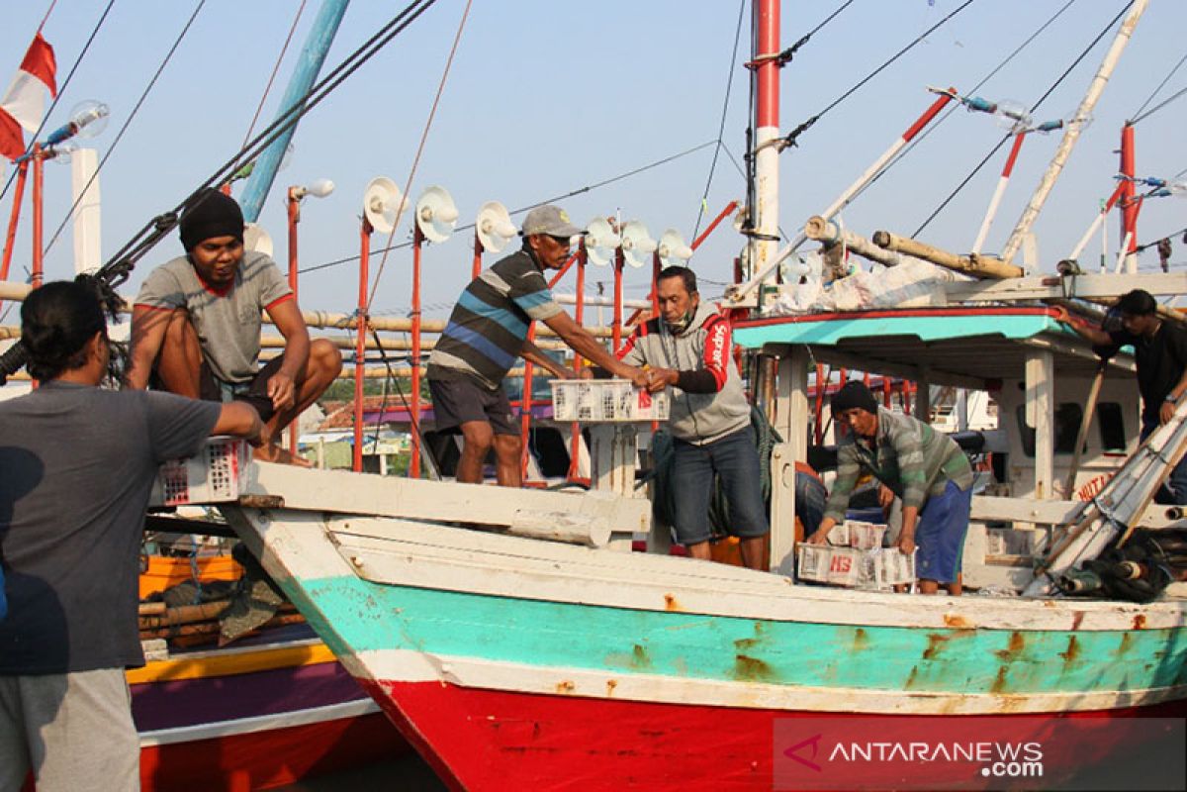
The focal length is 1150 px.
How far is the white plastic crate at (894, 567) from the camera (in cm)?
582.4
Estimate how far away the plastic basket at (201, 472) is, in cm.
395.1
